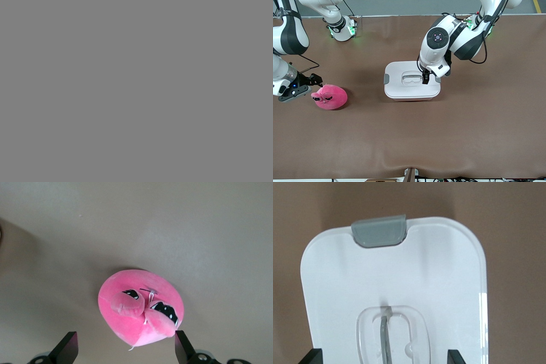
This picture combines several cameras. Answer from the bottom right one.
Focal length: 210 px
<question>I need the distance from the fingertips to the handle @ (x=386, y=350). [inches] Format: JSON</question>
<answer>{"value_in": 4.5}</answer>
<question>I need the distance from the fingertips to the clip @ (x=380, y=230). [inches] Format: JSON</question>
<answer>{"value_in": 5.6}</answer>
